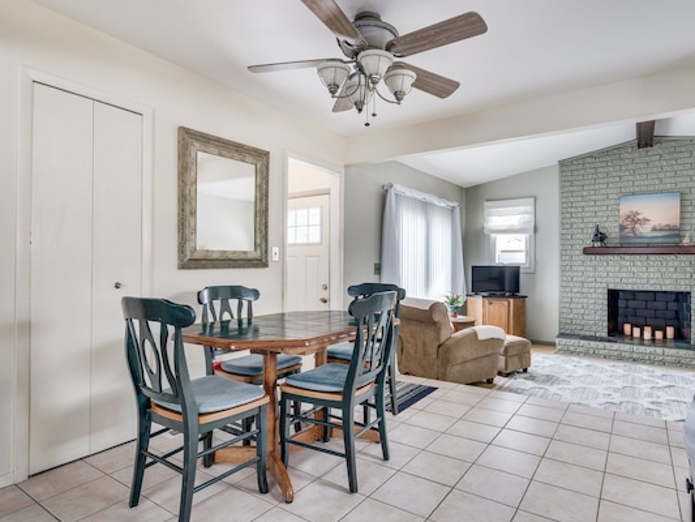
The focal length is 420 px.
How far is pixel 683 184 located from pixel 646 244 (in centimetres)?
92

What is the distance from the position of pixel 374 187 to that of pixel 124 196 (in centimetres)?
304

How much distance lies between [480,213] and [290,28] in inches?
230

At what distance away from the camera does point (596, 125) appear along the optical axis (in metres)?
3.20

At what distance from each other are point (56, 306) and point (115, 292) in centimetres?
31

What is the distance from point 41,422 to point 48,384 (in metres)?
0.19

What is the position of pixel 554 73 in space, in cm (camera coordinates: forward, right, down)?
(294, 146, -132)

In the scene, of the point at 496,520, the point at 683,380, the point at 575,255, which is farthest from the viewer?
the point at 575,255

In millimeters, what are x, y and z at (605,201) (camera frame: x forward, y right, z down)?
(6281, 3895, -894)

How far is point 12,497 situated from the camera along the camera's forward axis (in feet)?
6.55

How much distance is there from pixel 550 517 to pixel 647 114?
2784 millimetres

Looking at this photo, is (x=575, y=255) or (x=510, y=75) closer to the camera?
(x=510, y=75)

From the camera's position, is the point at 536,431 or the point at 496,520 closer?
the point at 496,520

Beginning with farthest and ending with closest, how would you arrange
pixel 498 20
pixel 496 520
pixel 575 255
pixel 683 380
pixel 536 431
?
pixel 575 255 → pixel 683 380 → pixel 536 431 → pixel 498 20 → pixel 496 520

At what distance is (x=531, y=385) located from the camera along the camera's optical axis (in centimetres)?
442

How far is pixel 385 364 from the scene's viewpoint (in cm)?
229

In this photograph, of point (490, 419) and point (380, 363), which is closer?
point (380, 363)

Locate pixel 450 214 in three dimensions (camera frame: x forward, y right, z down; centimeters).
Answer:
(700, 173, -77)

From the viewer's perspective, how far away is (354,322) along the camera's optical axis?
250 centimetres

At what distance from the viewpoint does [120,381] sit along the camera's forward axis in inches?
102

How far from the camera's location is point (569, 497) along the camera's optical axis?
6.43ft

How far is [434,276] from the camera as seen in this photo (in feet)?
21.1

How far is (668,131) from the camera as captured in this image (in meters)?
5.63
